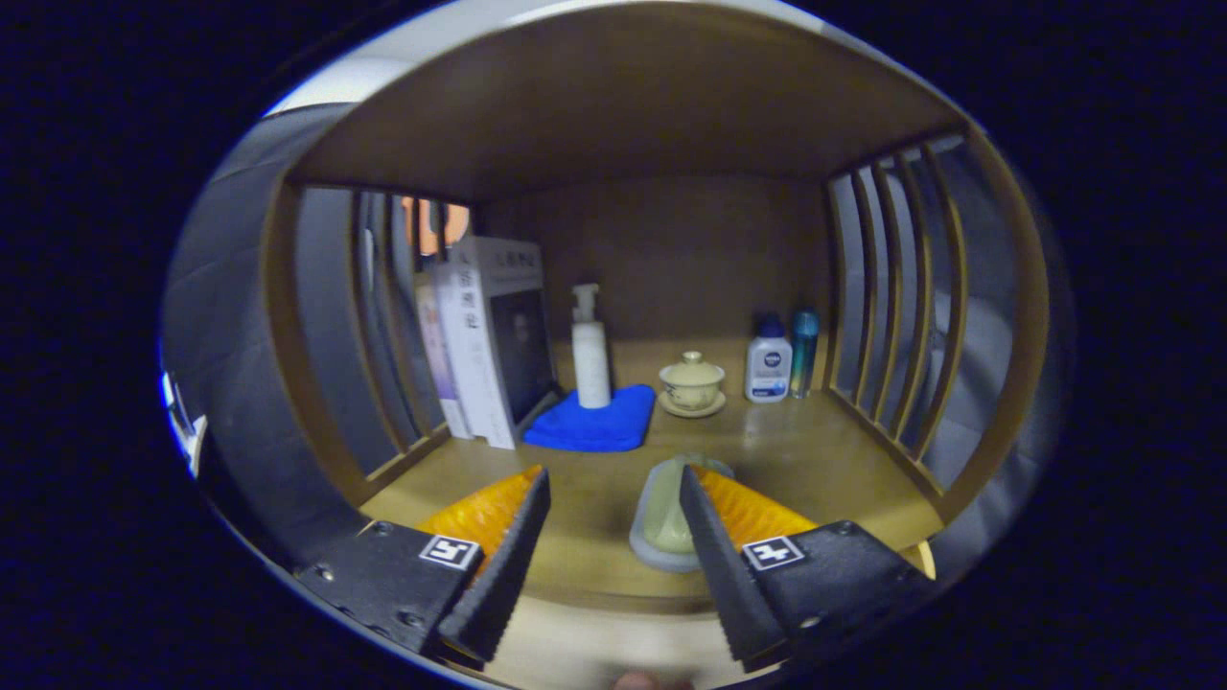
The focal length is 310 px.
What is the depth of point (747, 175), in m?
0.330
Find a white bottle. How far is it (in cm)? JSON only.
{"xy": [590, 356], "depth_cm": 39.4}
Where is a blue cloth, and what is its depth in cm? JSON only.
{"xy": [607, 429], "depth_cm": 32.2}
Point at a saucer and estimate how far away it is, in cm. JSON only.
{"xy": [709, 410], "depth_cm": 36.1}
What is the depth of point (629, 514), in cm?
21.5
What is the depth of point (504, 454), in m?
0.310
